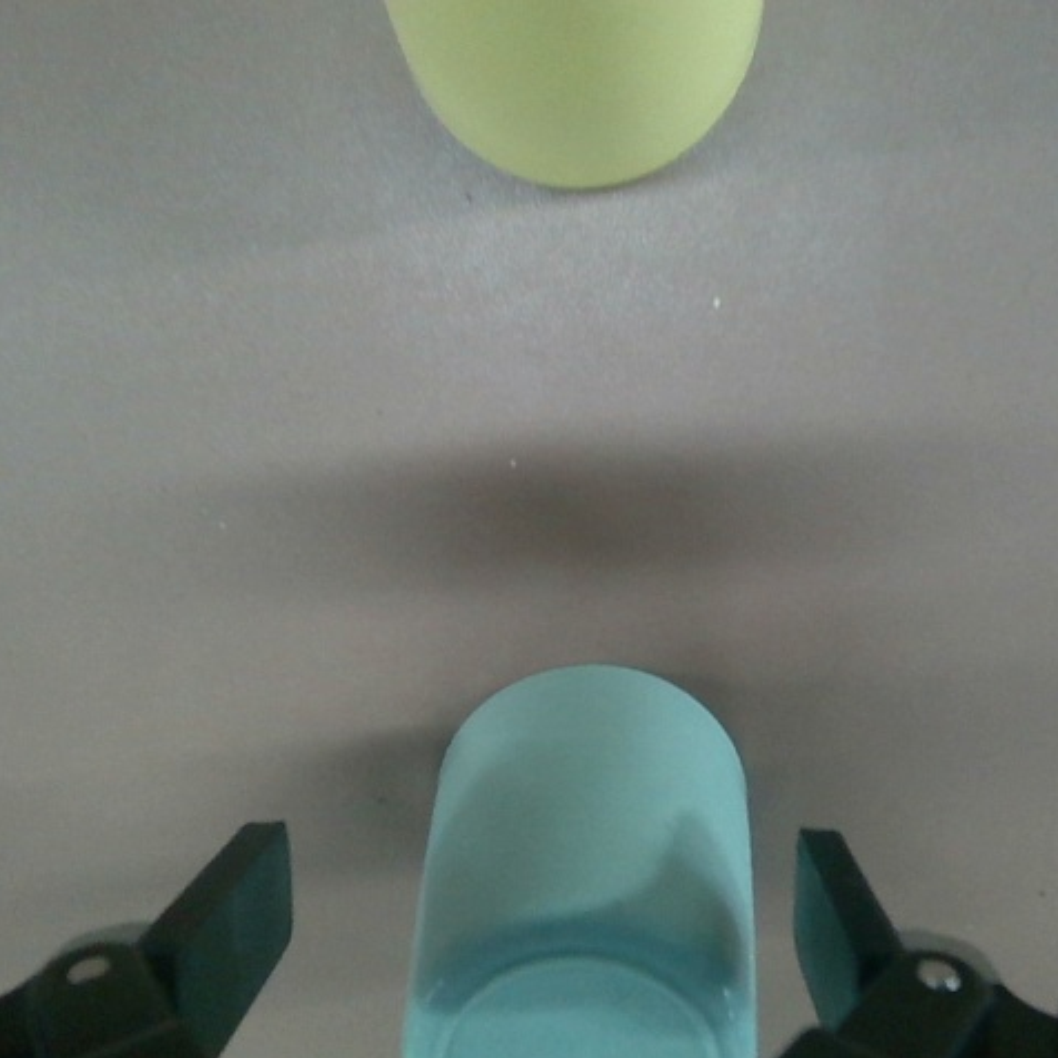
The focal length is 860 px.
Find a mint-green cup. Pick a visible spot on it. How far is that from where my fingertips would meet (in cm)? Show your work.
Where the fingertips would meet: at (551, 850), depth: about 16.4 cm
Mint-green cup: at (585, 932), depth: about 12.5 cm
Ahead = object depth - fingertip depth = 12.5 - 16.4 = -3.9 cm
Right of the fingertips: about 0.8 cm
Down from the fingertips: about -0.2 cm
Distance = sqrt(ahead^2 + right^2 + down^2) = sqrt((-3.9)^2 + 0.8^2 + (-0.2)^2) = 4.0 cm
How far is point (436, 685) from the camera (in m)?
0.20
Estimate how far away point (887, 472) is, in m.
0.19
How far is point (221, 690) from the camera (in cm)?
20.5
